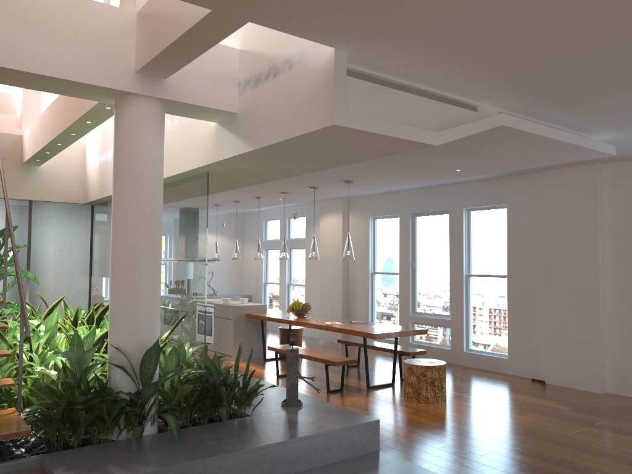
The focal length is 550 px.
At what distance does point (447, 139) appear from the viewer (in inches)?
145

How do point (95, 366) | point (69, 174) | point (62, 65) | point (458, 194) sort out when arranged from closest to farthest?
point (62, 65)
point (95, 366)
point (69, 174)
point (458, 194)

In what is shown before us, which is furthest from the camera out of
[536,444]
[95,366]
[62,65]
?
[536,444]

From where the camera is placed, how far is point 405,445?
4.47 m

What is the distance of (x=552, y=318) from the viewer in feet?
22.6

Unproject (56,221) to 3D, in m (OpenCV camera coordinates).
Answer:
(-3.46, -0.20, 7.29)

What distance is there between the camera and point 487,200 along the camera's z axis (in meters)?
7.86

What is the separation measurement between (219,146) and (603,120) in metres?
3.21

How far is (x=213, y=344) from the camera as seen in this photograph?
883cm

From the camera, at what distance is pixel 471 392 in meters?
6.36

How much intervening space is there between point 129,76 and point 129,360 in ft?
6.01

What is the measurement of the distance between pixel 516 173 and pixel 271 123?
15.3ft

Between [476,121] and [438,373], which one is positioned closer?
[476,121]

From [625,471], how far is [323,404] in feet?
7.33

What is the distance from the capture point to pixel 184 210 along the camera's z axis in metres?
5.08

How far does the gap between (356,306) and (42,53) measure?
7.57m

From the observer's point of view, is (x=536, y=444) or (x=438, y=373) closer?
(x=536, y=444)

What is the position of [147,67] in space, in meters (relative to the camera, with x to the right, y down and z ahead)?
(-1.06, -1.07, 3.46)

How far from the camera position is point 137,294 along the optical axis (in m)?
3.54

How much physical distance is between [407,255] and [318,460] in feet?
19.0

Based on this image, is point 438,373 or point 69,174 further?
point 69,174

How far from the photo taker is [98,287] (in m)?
7.20

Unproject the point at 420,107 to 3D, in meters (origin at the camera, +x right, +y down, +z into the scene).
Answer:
(0.71, -0.89, 3.74)
